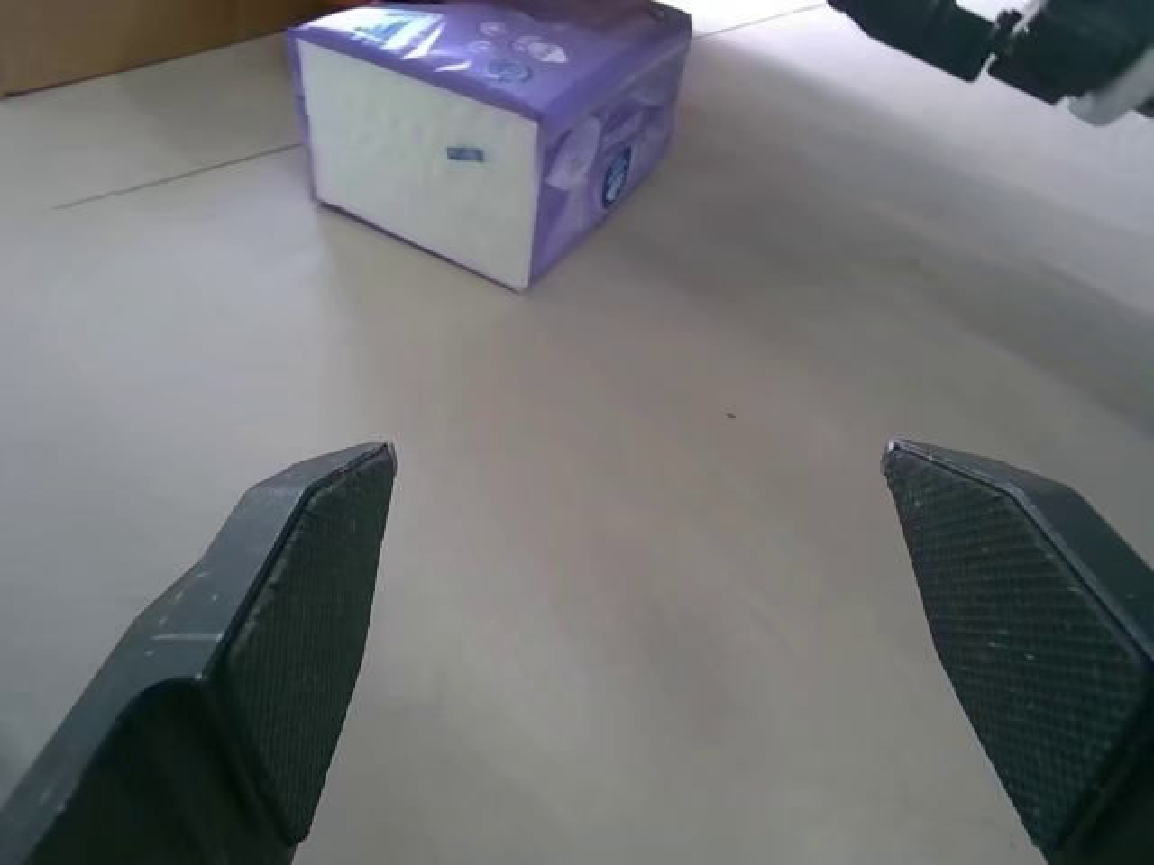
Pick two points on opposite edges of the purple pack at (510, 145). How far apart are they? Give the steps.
Physical size ≈ 13.7 cm
Opposite edges: (308, 144), (666, 147)
Size in pixels = √((666 - 308)² + (147 - 144)²) = 358 px
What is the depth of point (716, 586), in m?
0.159
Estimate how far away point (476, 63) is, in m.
0.206
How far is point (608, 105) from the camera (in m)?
0.229
